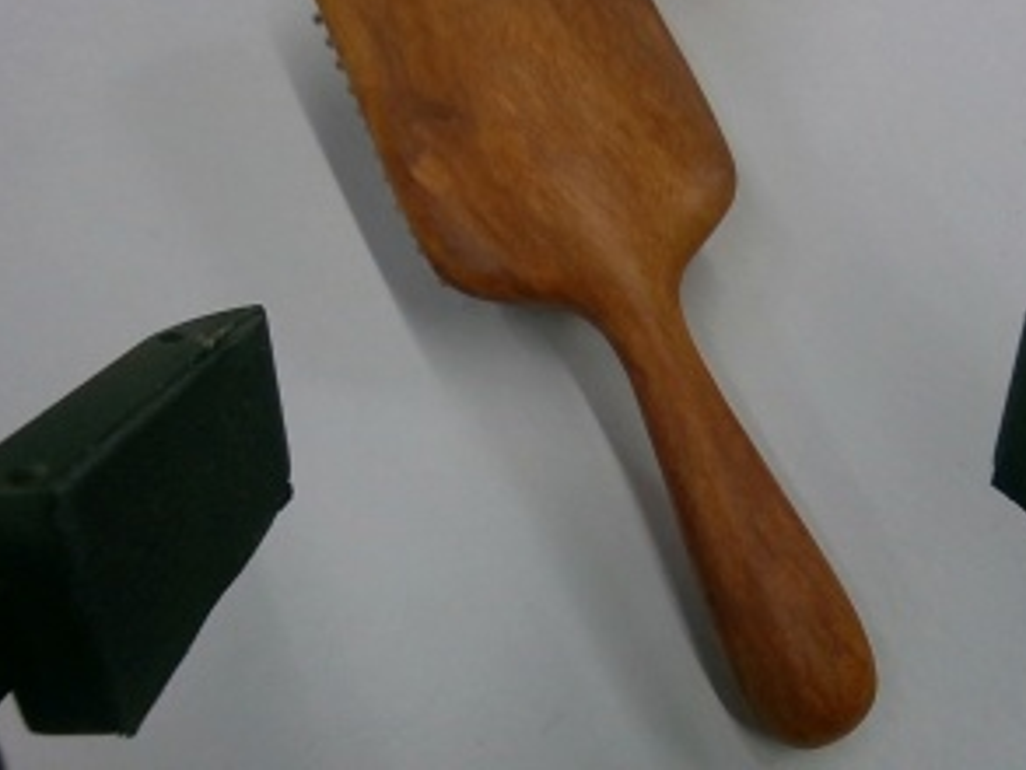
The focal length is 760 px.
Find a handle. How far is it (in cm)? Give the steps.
Location: (793, 635)
Edge pixels: (684, 540), (785, 500)
Apparent size = sqrt((785 - 684)^2 + (540 - 500)^2) = 109 px
True size: about 2.4 cm
Distance = focal length * true size / apparent size = 760 * 2.4 / 109 = 16.7 cm
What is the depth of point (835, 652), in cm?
15.7
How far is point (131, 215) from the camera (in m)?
0.204
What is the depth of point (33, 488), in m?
0.057
